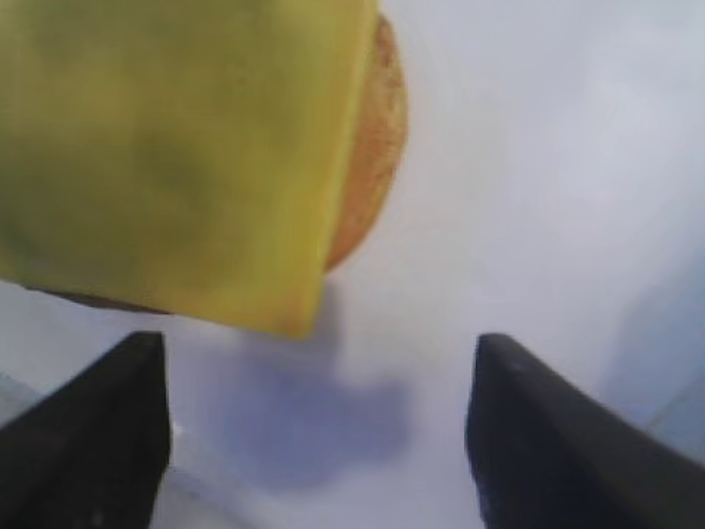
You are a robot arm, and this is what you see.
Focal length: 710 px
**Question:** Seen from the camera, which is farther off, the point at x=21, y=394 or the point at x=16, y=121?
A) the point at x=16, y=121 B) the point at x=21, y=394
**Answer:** B)

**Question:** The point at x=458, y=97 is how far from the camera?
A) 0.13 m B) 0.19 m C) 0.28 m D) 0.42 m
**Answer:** B)

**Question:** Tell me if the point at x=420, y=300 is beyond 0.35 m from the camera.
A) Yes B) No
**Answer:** B)

